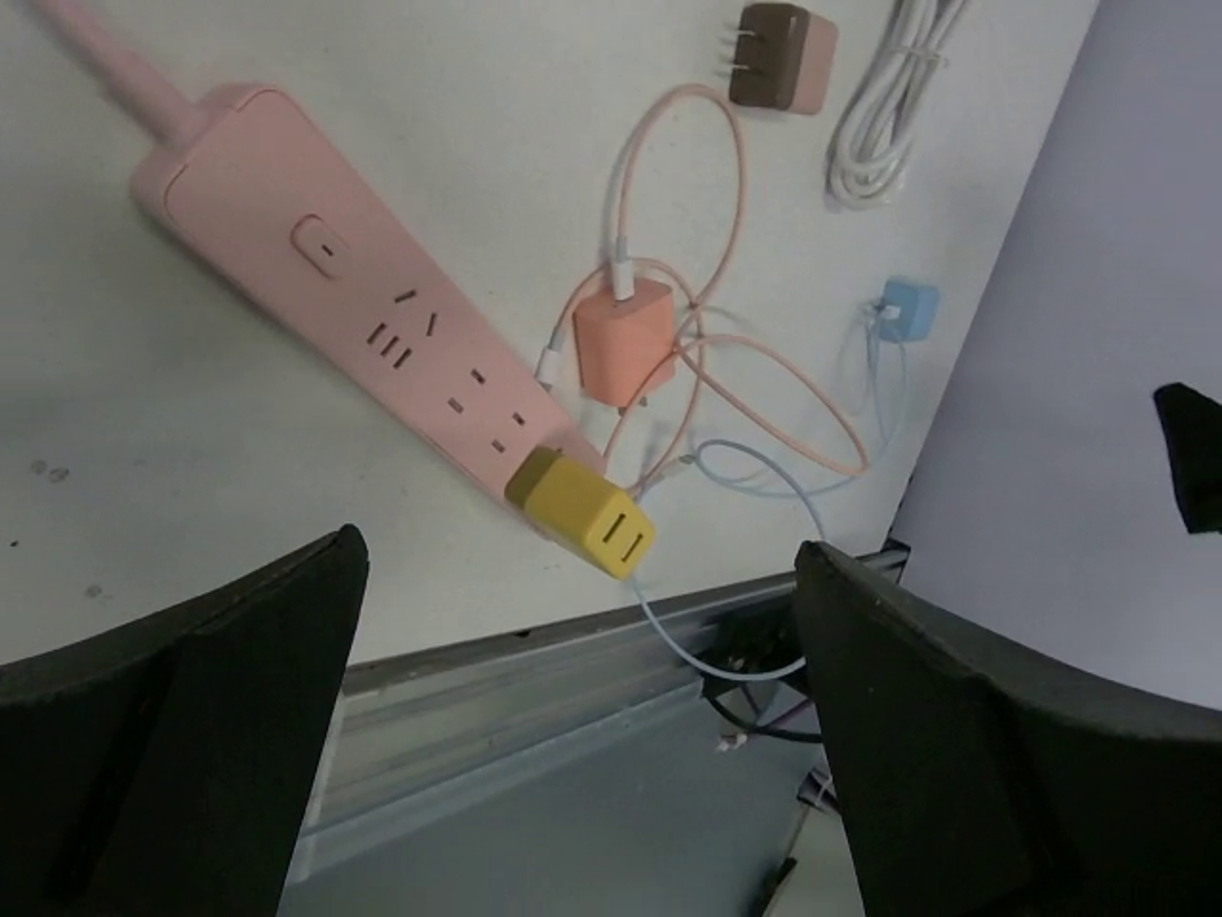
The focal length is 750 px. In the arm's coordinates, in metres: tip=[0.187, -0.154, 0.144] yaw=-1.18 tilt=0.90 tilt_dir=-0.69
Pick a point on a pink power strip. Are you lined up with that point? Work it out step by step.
Pink power strip: pixel (243, 180)
Spot straight below the gripper: (263, 371)
Offset right in the picture: about -0.006 m
Offset up in the picture: about 0.060 m
Picture right, in the arm's axes = (cos(yaw), sin(yaw)) = (cos(-1.18), sin(-1.18)) = (0.381, -0.925)
Picture up, in the arm's axes = (-sin(yaw), cos(yaw)) = (0.925, 0.381)
Move = offset right * picture right + offset up * picture up = -0.006 * (0.381, -0.925) + 0.060 * (0.925, 0.381) = (0.053, 0.028) m
New position = tip + move = (0.187, -0.154) + (0.053, 0.028) = (0.240, -0.126) m
Distance to move = sqrt(0.053^2 + 0.028^2) = 0.060 m
Lined up (within 0.02 m)? 0.060 >= 0.02, so no
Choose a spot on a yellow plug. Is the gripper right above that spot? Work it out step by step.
Yellow plug: pixel (562, 495)
Spot straight below the gripper: (263, 371)
Offset right in the picture: about 0.075 m
Offset up in the picture: about -0.056 m
Picture right, in the arm's axes = (cos(yaw), sin(yaw)) = (cos(-1.18), sin(-1.18)) = (0.381, -0.925)
Picture up, in the arm's axes = (-sin(yaw), cos(yaw)) = (0.925, 0.381)
Move = offset right * picture right + offset up * picture up = 0.075 * (0.381, -0.925) + (-0.056) * (0.925, 0.381) = (-0.023, -0.091) m
New position = tip + move = (0.187, -0.154) + (-0.023, -0.091) = (0.164, -0.245) m
Distance to move = sqrt((-0.023)^2 + (-0.091)^2) = 0.094 m
Lined up (within 0.02 m)? 0.094 >= 0.02, so no
